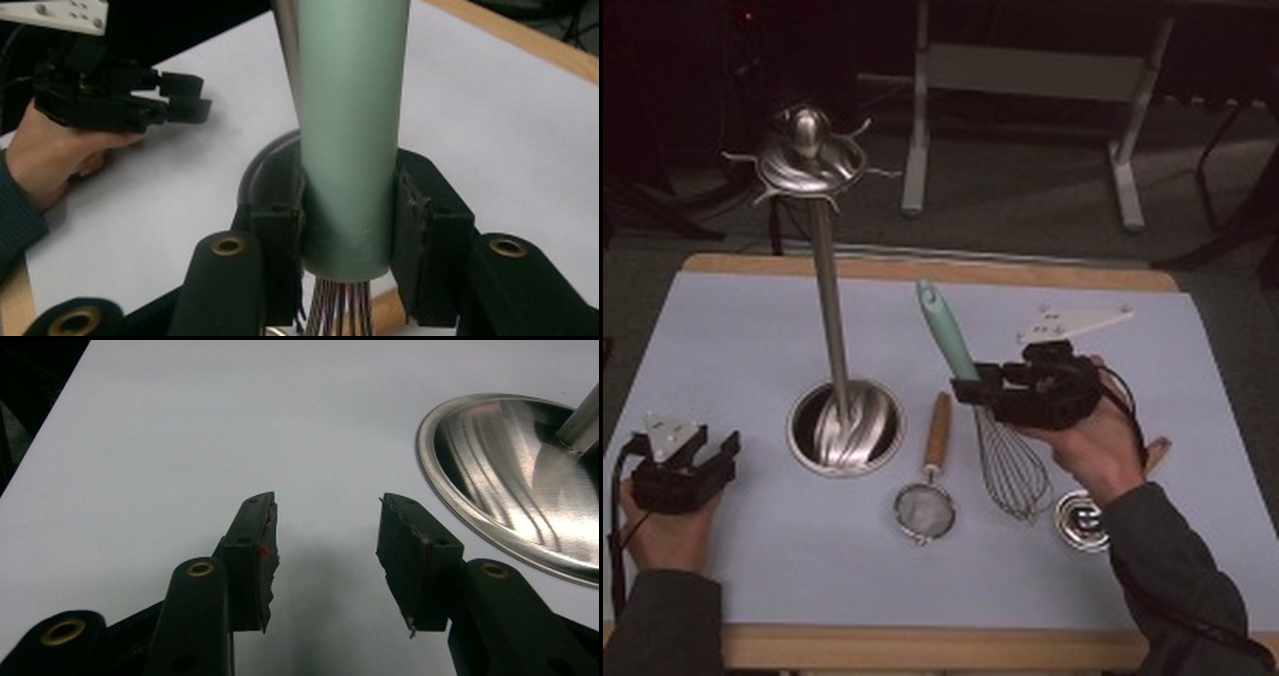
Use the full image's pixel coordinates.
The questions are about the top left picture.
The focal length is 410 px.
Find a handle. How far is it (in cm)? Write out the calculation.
Location: (353, 109)
Endpoints: (301, 112), (398, 112)
Apparent size = 398 - 301 = 97 px
True size ≈ 2.2 cm
Distance from the camera = focal length × true size / apparent size = 410 × 2.2 / 97 = 9.3 cm
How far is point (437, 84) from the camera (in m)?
0.403
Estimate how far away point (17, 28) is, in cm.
31.6
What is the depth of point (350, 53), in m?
0.082
